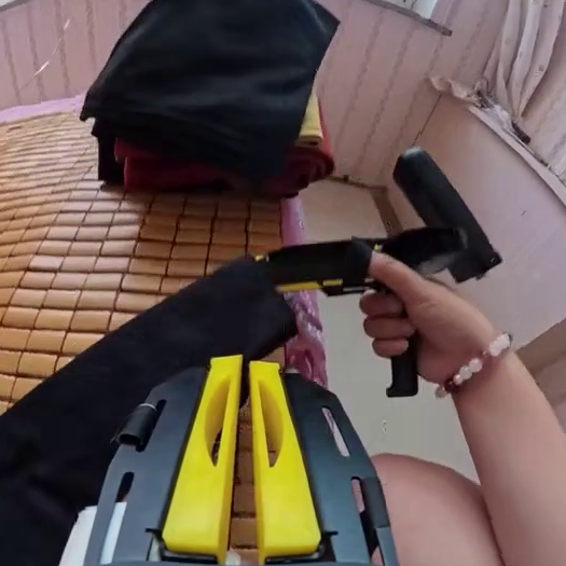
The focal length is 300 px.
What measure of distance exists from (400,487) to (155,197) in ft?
1.60

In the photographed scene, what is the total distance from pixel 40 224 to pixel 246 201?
0.32m

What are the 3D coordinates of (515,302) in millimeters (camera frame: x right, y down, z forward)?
(840, 20, 925)

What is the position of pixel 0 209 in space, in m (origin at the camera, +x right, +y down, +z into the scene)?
(-0.475, -0.162, 0.382)

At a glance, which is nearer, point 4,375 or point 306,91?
point 4,375

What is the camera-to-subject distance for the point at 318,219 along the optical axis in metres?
1.57

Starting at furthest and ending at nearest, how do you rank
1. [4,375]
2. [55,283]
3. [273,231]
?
[273,231], [55,283], [4,375]

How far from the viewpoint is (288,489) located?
62mm

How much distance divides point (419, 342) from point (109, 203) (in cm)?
44.9

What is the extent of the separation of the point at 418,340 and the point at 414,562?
0.639 ft

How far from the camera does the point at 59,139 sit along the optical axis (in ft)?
1.81

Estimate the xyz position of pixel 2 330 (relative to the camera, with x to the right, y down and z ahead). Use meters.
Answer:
(-0.321, 0.034, 0.253)

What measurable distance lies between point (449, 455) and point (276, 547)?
1199 millimetres

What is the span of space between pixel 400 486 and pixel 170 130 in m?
0.45

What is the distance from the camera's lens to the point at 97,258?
348mm

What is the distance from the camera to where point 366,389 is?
1014 millimetres

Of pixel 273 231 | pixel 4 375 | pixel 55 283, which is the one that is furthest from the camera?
pixel 273 231

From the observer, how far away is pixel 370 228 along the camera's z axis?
162.8 cm

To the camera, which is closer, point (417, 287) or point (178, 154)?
point (417, 287)

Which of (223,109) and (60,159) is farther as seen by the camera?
(60,159)

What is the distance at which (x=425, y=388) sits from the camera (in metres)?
1.06

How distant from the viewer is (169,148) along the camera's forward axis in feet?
1.12

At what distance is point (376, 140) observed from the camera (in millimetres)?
1628
